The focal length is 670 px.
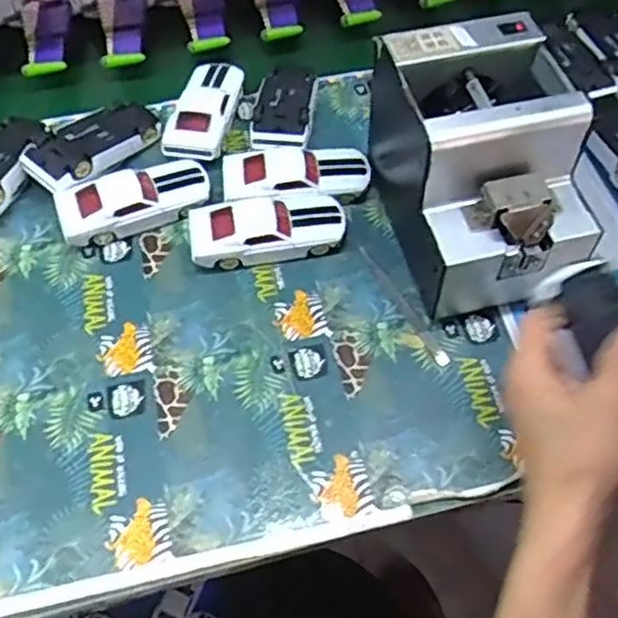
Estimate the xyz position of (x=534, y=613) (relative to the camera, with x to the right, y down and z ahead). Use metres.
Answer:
(0.122, 0.164, 0.364)

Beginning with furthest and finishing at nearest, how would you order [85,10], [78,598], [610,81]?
[85,10]
[610,81]
[78,598]

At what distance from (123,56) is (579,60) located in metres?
0.46

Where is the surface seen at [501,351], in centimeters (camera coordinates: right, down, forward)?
(15.3, 3.3, 53.0)

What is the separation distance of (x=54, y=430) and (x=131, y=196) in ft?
0.66

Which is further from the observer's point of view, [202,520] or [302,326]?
[302,326]

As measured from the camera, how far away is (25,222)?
60.7 cm

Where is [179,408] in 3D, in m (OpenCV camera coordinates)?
(-0.097, 0.075, 0.510)

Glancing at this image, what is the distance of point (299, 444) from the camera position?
49.2 cm

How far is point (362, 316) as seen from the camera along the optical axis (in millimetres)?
547

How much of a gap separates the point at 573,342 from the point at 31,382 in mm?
395

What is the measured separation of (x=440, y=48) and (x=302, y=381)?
0.889ft

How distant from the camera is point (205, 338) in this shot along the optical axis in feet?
1.78

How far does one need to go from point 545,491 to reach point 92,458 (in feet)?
1.02

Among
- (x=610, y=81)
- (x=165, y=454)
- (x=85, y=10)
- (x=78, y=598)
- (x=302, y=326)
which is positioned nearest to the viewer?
(x=78, y=598)

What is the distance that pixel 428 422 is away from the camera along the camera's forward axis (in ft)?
1.63

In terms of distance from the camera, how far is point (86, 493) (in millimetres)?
479

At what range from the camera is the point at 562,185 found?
1.635ft

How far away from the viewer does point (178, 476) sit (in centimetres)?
48.3

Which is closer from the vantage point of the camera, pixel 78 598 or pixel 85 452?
pixel 78 598

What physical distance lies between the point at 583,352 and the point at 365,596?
34.9cm

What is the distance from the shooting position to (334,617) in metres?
0.61

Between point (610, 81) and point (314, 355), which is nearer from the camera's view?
point (314, 355)
